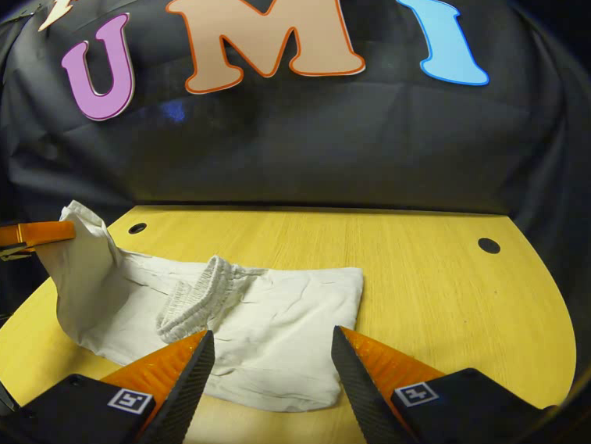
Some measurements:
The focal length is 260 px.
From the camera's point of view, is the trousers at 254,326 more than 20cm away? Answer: yes
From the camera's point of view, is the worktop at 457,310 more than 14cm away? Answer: yes
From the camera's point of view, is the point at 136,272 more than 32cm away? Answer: yes
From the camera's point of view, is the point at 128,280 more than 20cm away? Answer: yes
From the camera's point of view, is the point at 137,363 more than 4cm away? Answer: yes
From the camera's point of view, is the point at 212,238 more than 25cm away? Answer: yes
